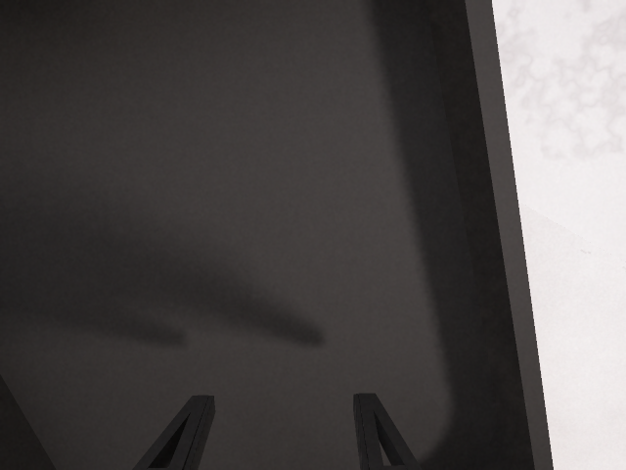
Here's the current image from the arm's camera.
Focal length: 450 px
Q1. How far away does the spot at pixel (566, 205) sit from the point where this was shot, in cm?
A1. around 14 cm

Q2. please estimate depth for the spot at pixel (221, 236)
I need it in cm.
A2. around 14 cm

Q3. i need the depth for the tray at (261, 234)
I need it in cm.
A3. around 14 cm

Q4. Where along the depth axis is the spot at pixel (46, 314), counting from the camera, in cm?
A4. around 15 cm

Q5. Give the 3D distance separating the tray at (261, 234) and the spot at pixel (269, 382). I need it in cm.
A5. around 5 cm

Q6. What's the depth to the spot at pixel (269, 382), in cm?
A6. around 15 cm

